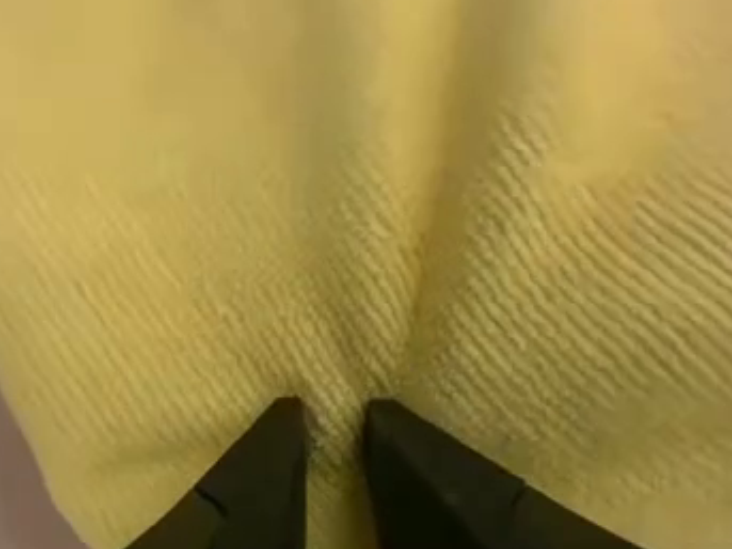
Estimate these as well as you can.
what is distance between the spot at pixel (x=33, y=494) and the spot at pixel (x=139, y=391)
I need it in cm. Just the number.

4.0

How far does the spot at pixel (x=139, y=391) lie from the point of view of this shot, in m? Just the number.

0.101

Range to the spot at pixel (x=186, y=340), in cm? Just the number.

10.2

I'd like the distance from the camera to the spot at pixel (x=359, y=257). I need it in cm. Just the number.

9.9

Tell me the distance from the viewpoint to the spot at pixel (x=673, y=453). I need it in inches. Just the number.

3.6

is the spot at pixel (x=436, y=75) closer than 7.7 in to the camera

yes

